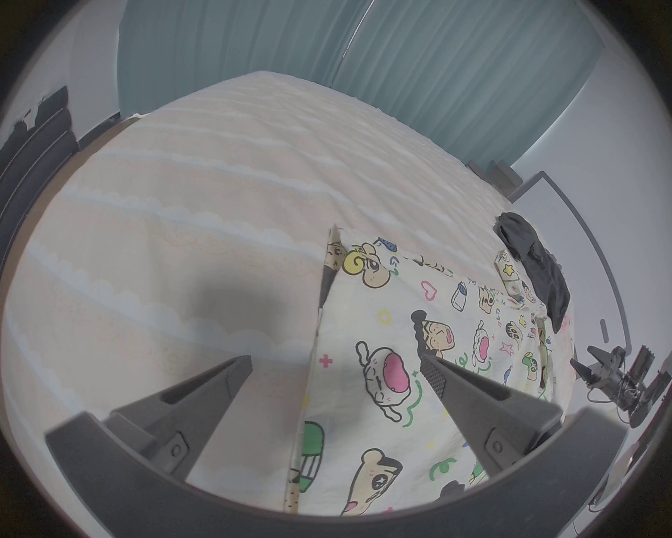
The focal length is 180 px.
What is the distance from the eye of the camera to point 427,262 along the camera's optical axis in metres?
0.194

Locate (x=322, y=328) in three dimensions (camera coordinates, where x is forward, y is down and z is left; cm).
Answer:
(11.0, 3.7, 0.8)

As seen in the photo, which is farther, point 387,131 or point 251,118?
point 387,131

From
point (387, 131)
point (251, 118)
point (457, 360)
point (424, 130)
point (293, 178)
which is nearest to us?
point (457, 360)

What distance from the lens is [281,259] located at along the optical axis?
12.5cm

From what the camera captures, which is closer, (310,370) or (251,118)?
(310,370)

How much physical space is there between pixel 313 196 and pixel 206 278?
0.124m

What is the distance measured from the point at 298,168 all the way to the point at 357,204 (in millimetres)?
81

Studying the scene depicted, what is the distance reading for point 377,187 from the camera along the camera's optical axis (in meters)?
0.237

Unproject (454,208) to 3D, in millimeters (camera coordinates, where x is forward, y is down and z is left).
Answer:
(340, -132, -257)

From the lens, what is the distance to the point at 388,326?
0.128 metres

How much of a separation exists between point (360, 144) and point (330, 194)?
207 millimetres

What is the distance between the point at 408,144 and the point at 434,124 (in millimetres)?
926

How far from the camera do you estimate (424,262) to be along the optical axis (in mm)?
191

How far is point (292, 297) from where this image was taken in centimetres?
11.4

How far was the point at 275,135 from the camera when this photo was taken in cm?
21.7

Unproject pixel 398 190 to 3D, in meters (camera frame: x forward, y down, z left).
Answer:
(0.260, -0.122, -0.098)

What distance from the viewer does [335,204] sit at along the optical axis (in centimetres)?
18.1

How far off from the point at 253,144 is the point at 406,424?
1.047 feet

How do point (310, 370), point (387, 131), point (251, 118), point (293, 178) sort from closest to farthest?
1. point (310, 370)
2. point (293, 178)
3. point (251, 118)
4. point (387, 131)

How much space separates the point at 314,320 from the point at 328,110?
51.5 centimetres

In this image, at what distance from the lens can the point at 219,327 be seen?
0.090 metres

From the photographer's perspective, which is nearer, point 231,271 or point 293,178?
point 231,271
